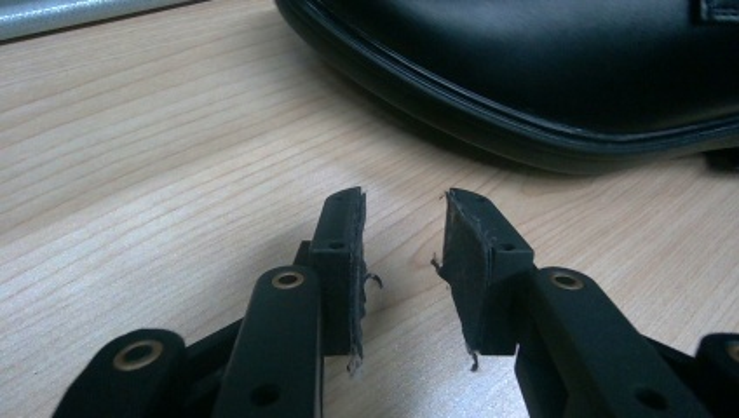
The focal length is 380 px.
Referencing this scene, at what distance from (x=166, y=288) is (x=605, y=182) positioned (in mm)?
178

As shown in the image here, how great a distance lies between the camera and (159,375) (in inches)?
2.07

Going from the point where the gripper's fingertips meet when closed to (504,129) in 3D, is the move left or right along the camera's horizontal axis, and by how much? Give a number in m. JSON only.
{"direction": "right", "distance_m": 0.038}

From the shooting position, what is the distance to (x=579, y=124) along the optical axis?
0.142 meters

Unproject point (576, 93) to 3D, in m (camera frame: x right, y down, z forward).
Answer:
(0.076, -0.043, 0.138)

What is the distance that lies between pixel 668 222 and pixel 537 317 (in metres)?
0.139

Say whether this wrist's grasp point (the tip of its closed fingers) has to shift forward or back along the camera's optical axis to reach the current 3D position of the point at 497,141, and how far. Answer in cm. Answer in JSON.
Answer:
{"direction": "forward", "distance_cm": 2.6}

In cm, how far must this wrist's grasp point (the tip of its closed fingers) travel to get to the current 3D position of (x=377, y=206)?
3.0

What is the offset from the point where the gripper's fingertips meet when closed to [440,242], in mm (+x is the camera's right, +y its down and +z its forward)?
(16, 5, 25)

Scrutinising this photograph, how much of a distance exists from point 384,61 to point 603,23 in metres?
0.076

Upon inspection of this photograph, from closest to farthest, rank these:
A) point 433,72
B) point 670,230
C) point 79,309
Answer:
point 79,309, point 433,72, point 670,230

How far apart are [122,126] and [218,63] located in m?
0.047

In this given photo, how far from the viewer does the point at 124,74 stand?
149 millimetres

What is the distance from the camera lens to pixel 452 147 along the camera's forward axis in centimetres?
16.1

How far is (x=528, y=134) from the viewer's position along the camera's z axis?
0.446ft

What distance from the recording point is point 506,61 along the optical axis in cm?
13.5

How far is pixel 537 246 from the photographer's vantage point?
0.145 metres

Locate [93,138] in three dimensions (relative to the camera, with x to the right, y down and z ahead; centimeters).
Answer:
(-9.9, -2.5, 13.4)

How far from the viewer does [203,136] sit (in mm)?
142

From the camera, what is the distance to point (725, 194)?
17.6cm

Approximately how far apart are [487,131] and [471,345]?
3.23 inches

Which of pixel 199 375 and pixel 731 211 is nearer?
pixel 199 375

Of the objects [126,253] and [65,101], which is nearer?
[126,253]

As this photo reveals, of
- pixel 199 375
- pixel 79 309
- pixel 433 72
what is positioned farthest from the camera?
pixel 433 72

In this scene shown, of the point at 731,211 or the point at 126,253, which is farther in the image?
the point at 731,211

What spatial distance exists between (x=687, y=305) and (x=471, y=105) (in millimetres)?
114

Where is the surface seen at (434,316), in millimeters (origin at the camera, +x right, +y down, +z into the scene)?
(22, 35, 126)
